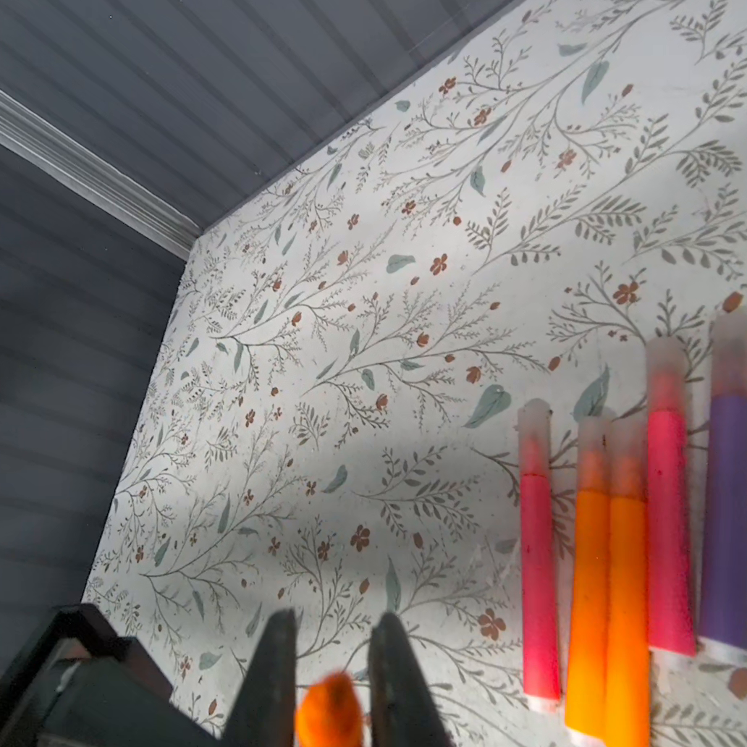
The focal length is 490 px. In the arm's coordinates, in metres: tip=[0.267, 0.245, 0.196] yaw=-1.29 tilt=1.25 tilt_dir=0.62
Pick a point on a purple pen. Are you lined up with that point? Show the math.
Purple pen: at (727, 553)
Where the gripper would land if lowered vertically: (331, 641)
Offset right in the picture ~ 0.050 m
Offset up in the picture ~ 0.041 m
Picture right, in the arm's axes = (cos(yaw), sin(yaw)) = (cos(-1.29), sin(-1.29)) = (0.277, -0.961)
Picture up, in the arm's axes = (-sin(yaw), cos(yaw)) = (0.961, 0.277)
Move = offset right * picture right + offset up * picture up = 0.050 * (0.277, -0.961) + 0.041 * (0.961, 0.277) = (0.053, -0.037) m
New position = tip + move = (0.267, 0.245) + (0.053, -0.037) = (0.320, 0.208) m
Distance to move = sqrt(0.053**2 + (-0.037)**2) = 0.065 m
Lined up (within 0.02 m)? 0.065 >= 0.02, so no
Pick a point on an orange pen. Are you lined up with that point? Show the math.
Orange pen: at (630, 659)
Where the gripper would land if lowered vertically: (331, 641)
Offset right in the picture ~ 0.004 m
Offset up in the picture ~ 0.011 m (measured in the arm's xy plane; from this camera angle, the point appears below the landing spot)
Picture right, in the arm's axes = (cos(yaw), sin(yaw)) = (cos(-1.29), sin(-1.29)) = (0.277, -0.961)
Picture up, in the arm's axes = (-sin(yaw), cos(yaw)) = (0.961, 0.277)
Move = offset right * picture right + offset up * picture up = 0.004 * (0.277, -0.961) + 0.011 * (0.961, 0.277) = (0.012, -0.001) m
New position = tip + move = (0.267, 0.245) + (0.012, -0.001) = (0.279, 0.244) m
Distance to move = sqrt(0.012**2 + (-0.001)**2) = 0.012 m
Lined up (within 0.02 m)? 0.012 < 0.02, so yes
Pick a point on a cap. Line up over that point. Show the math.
Cap: at (533, 418)
Where the gripper would land if lowered vertically: (331, 641)
Offset right in the picture ~ -0.009 m (measured in the arm's xy plane; from this camera angle, the point appears right of the landing spot)
Offset up in the picture ~ 0.124 m
Picture right, in the arm's axes = (cos(yaw), sin(yaw)) = (cos(-1.29), sin(-1.29)) = (0.277, -0.961)
Picture up, in the arm's axes = (-sin(yaw), cos(yaw)) = (0.961, 0.277)
Move = offset right * picture right + offset up * picture up = -0.009 * (0.277, -0.961) + 0.124 * (0.961, 0.277) = (0.117, 0.043) m
New position = tip + move = (0.267, 0.245) + (0.117, 0.043) = (0.384, 0.288) m
Distance to move = sqrt(0.117**2 + 0.043**2) = 0.125 m
Already lined up (within 0.02 m)? 0.125 >= 0.02, so no
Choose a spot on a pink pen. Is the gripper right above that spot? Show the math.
Pink pen: at (669, 538)
Where the gripper would land if lowered vertically: (331, 641)
Offset right in the picture ~ 0.034 m
Offset up in the picture ~ 0.050 m
Picture right, in the arm's axes = (cos(yaw), sin(yaw)) = (cos(-1.29), sin(-1.29)) = (0.277, -0.961)
Picture up, in the arm's axes = (-sin(yaw), cos(yaw)) = (0.961, 0.277)
Move = offset right * picture right + offset up * picture up = 0.034 * (0.277, -0.961) + 0.050 * (0.961, 0.277) = (0.057, -0.019) m
New position = tip + move = (0.267, 0.245) + (0.057, -0.019) = (0.324, 0.226) m
Distance to move = sqrt(0.057**2 + (-0.019)**2) = 0.060 m
Lined up (within 0.02 m)? 0.060 >= 0.02, so no
